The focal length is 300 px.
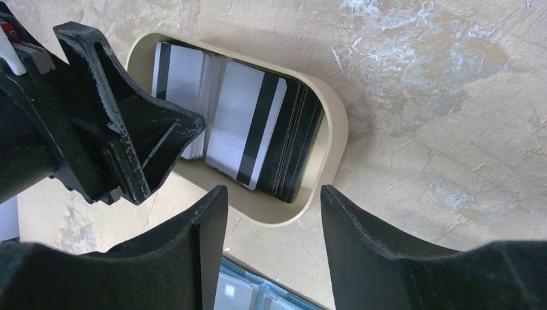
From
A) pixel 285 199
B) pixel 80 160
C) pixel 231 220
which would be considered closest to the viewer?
pixel 80 160

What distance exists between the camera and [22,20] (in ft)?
1.381

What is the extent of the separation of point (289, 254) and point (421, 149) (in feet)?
0.426

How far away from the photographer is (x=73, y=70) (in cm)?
13.7

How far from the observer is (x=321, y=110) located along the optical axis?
20.1cm

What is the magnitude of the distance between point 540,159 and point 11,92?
256 millimetres

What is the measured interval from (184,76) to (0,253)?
0.217 m

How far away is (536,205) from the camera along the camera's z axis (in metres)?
0.155

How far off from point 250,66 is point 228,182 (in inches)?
3.57

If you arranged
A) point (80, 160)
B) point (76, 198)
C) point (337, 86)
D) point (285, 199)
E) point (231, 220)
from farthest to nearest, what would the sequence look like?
point (76, 198), point (231, 220), point (285, 199), point (337, 86), point (80, 160)

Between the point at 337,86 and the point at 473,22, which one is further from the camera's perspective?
the point at 337,86

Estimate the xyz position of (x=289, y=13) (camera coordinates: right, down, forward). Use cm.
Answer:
(1.2, -10.1, 21.3)

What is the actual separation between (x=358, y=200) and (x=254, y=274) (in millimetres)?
121

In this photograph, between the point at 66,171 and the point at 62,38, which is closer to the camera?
the point at 62,38

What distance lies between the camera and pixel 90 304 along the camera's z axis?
0.148 ft

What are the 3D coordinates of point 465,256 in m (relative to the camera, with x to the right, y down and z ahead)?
(0.027, 0.014, 0.040)

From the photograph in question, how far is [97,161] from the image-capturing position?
0.165 metres

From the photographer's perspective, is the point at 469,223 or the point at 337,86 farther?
the point at 337,86

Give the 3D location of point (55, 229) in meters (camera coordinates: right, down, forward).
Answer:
(-0.342, 0.117, 0.460)

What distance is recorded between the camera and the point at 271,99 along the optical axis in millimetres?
211

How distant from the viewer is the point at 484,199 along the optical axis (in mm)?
167

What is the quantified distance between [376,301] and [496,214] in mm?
143

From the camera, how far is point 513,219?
16.1 cm
